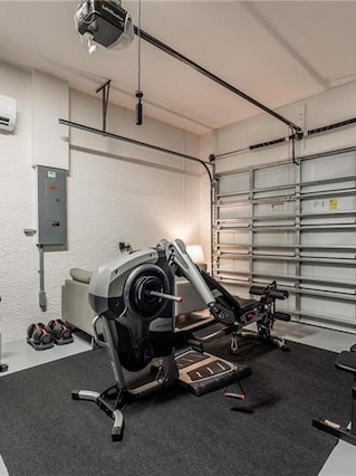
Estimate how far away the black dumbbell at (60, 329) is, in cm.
344.8
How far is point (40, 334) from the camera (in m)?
3.30
